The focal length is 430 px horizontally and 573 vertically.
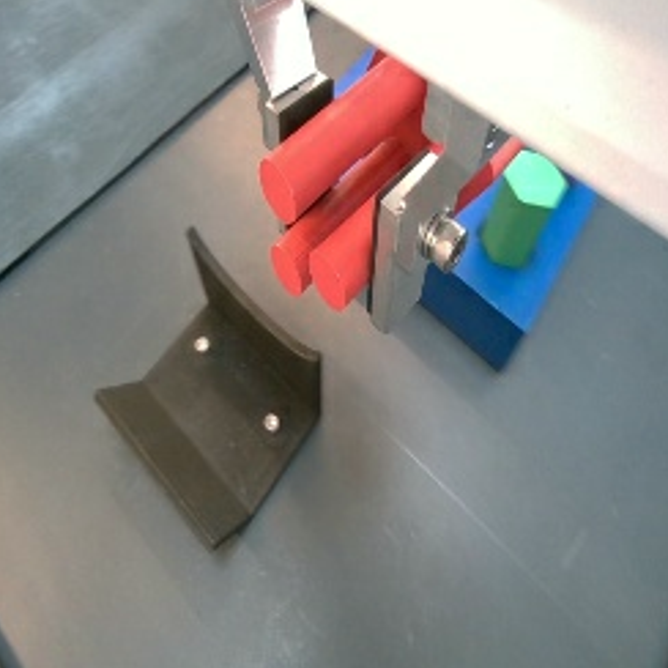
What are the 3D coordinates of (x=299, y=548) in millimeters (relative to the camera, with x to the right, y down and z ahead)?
(-23, 110, 290)

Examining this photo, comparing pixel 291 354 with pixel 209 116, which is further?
pixel 209 116

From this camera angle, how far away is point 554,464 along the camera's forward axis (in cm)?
31.8

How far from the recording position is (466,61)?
7.1 centimetres

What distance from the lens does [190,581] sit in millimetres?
280

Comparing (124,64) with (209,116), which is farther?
(209,116)

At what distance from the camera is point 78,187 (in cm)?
38.8

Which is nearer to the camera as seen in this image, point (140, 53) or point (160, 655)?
point (160, 655)

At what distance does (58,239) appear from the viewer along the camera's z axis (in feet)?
1.254

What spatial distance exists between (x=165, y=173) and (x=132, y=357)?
0.500 feet

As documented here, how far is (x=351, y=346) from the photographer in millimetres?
351

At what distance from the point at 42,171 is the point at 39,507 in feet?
0.728

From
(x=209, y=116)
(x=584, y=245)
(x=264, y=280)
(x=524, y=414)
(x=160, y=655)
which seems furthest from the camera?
(x=209, y=116)

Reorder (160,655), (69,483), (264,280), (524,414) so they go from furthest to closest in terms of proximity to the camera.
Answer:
(264,280)
(524,414)
(69,483)
(160,655)

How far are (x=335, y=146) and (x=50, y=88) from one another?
37.7 cm

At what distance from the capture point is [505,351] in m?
0.326

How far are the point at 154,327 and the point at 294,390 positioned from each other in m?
0.128

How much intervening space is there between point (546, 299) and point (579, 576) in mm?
169

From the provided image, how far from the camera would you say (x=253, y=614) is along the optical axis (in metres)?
0.274

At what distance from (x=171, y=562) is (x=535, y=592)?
24.5 cm

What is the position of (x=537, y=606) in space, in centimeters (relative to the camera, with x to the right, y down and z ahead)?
(13.5, 13.5, 28.1)

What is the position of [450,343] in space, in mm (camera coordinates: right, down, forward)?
(96, 6, 354)

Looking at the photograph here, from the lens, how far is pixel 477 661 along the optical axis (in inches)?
10.55
